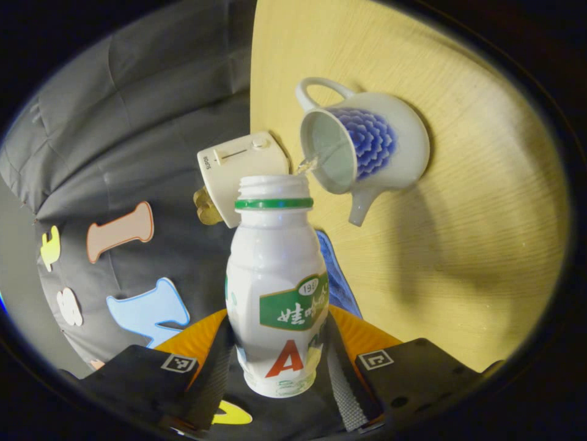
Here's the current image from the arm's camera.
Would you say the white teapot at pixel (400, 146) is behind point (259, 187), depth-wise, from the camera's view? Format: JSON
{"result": true}
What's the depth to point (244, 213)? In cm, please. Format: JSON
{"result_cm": 9.1}
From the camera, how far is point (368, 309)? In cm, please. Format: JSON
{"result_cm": 33.8}
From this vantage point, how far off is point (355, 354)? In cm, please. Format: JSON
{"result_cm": 6.9}
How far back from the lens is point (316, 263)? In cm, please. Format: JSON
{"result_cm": 9.3}
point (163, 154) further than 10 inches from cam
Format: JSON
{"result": true}
